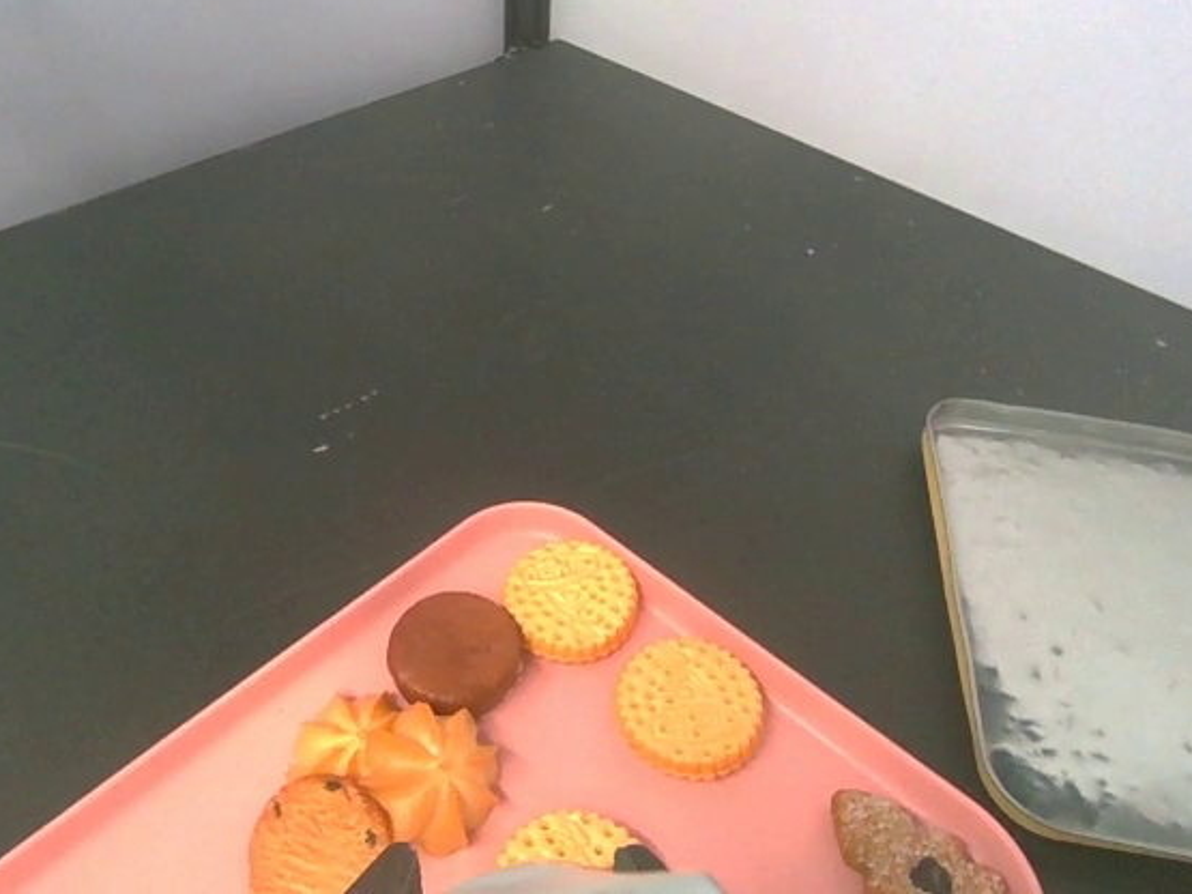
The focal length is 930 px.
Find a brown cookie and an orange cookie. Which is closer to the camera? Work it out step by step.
Brown cookie: at (325, 824), depth ~ 26.3 cm
Orange cookie: at (684, 695), depth ~ 29.9 cm
Compare the depths: 26.3 < 29.9
Closer: brown cookie
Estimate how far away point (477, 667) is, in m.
0.299
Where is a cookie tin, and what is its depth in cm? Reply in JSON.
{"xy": [1184, 570], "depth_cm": 34.8}
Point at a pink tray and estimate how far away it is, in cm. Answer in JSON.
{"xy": [147, 839], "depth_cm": 27.6}
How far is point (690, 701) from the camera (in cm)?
29.8
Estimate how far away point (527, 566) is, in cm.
33.9
